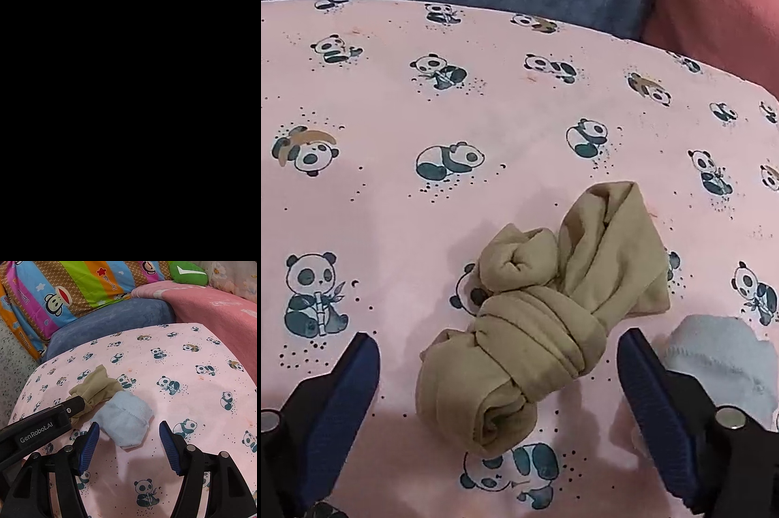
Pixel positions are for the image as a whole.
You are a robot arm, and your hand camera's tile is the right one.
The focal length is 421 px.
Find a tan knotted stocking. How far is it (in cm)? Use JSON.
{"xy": [543, 320], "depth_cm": 11.7}
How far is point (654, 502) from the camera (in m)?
0.126
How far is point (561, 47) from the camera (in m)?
0.279
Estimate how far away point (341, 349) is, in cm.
13.8
